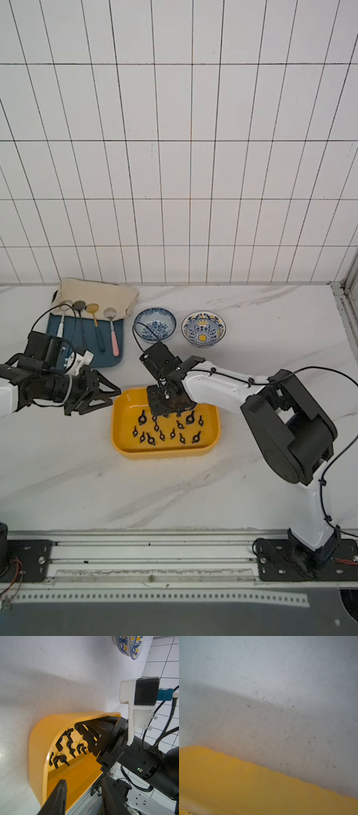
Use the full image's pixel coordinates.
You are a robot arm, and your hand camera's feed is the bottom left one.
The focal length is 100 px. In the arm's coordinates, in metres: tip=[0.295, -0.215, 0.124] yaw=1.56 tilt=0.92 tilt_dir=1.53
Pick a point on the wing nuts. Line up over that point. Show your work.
Wing nuts: pixel (61, 759)
Spot straight below the gripper: (36, 749)
Gap right in the picture ≈ 0.054 m
Gap up in the picture ≈ -0.073 m
Picture right, in the arm's axes = (cos(yaw), sin(yaw)) = (cos(1.56), sin(1.56)) = (0.011, 1.000)
Picture up, in the arm's axes = (-sin(yaw), cos(yaw)) = (-1.000, 0.011)
Move = gap right * picture right + gap up * picture up = 0.054 * (0.011, 1.000) + (-0.073) * (-1.000, 0.011) = (0.074, 0.053) m
Goal = tip + move = (0.295, -0.215) + (0.074, 0.053) = (0.369, -0.162) m
Length of the move = sqrt(0.074^2 + 0.053^2) = 0.091 m
Already lined up (within 0.02 m)? 0.091 >= 0.02, so no
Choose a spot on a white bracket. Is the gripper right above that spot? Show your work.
White bracket: pixel (128, 701)
Spot straight below the gripper: (36, 749)
Gap right in the picture ≈ 0.099 m
Gap up in the picture ≈ 0.052 m
Picture right, in the arm's axes = (cos(yaw), sin(yaw)) = (cos(1.56), sin(1.56)) = (0.011, 1.000)
Picture up, in the arm's axes = (-sin(yaw), cos(yaw)) = (-1.000, 0.011)
Move = gap right * picture right + gap up * picture up = 0.099 * (0.011, 1.000) + 0.052 * (-1.000, 0.011) = (-0.051, 0.100) m
Goal = tip + move = (0.295, -0.215) + (-0.051, 0.100) = (0.244, -0.115) m
Length of the move = sqrt((-0.051)^2 + 0.100^2) = 0.112 m
Lined up (within 0.02 m)? 0.112 >= 0.02, so no
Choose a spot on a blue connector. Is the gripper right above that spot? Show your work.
Blue connector: pixel (166, 694)
Spot straight below the gripper: (36, 749)
Gap right in the picture ≈ 0.114 m
Gap up in the picture ≈ 0.062 m
Picture right, in the arm's axes = (cos(yaw), sin(yaw)) = (cos(1.56), sin(1.56)) = (0.011, 1.000)
Picture up, in the arm's axes = (-sin(yaw), cos(yaw)) = (-1.000, 0.011)
Move = gap right * picture right + gap up * picture up = 0.114 * (0.011, 1.000) + 0.062 * (-1.000, 0.011) = (-0.061, 0.115) m
Goal = tip + move = (0.295, -0.215) + (-0.061, 0.115) = (0.234, -0.100) m
Length of the move = sqrt((-0.061)^2 + 0.115^2) = 0.130 m
Lined up (within 0.02 m)? 0.130 >= 0.02, so no
